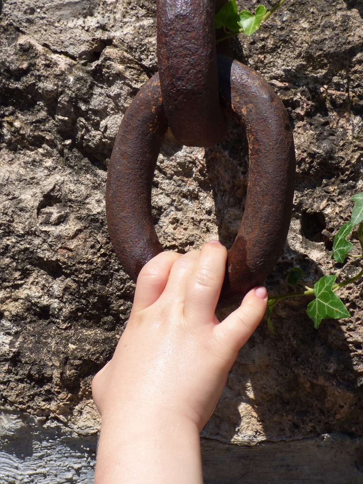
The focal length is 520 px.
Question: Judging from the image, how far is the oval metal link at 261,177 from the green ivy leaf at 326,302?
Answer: 7.1 cm

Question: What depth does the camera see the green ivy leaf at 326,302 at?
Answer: 24.8 cm

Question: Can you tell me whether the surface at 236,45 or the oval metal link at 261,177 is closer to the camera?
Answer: the oval metal link at 261,177

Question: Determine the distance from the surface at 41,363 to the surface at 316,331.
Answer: 16.1 cm

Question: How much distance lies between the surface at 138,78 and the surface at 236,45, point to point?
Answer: 5.5 cm

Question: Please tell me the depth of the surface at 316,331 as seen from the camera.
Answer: 29.1 cm

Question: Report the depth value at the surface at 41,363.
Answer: 30.8 cm

